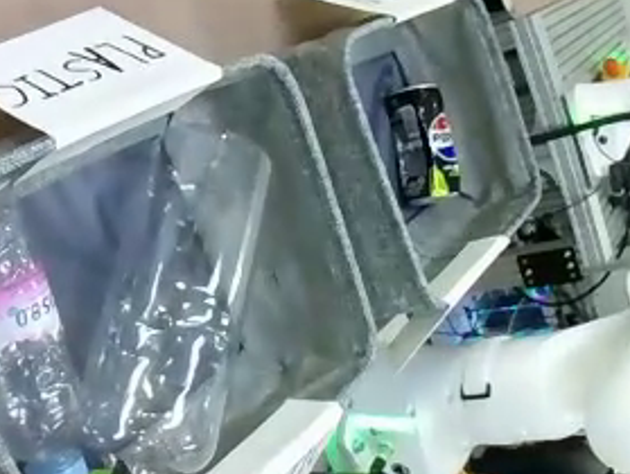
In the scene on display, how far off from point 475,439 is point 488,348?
0.100 m

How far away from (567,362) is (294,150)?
0.397 meters

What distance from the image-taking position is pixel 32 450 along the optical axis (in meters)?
0.399

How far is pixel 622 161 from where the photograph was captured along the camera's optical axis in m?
1.942

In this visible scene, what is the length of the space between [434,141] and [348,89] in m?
0.228

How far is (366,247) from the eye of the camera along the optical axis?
1.991ft

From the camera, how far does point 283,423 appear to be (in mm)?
503

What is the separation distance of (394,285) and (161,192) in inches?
7.46

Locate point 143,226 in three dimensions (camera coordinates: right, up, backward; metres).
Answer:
(-0.111, 0.007, -0.522)

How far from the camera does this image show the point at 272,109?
0.518 meters

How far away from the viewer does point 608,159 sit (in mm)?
1853

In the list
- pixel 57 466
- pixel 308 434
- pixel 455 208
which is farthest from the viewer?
pixel 455 208

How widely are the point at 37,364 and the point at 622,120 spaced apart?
1.623 metres

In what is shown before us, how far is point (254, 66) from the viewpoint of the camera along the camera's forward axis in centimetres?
48.9

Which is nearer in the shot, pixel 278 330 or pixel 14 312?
pixel 14 312

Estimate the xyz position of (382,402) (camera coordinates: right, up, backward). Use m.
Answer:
(0.073, -0.177, -0.864)

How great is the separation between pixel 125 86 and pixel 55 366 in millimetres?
148

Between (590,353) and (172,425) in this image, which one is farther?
(590,353)

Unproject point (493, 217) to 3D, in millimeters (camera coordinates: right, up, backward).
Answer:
(175, 20, -794)

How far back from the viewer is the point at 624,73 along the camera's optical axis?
2.018 metres

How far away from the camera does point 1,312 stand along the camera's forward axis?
36.9 centimetres

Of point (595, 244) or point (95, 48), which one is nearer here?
point (95, 48)

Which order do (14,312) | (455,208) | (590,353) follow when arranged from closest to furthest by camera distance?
(14,312) < (590,353) < (455,208)
